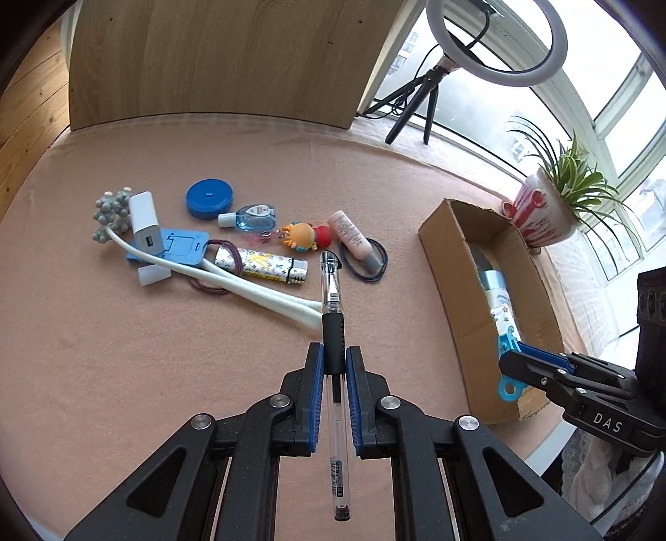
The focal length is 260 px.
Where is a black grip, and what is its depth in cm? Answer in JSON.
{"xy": [331, 322], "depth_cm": 11.6}
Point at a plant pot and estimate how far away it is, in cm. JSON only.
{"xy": [540, 213], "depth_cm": 36.4}
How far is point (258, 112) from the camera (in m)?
0.34
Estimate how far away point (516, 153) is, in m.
0.64
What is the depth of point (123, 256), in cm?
17.5
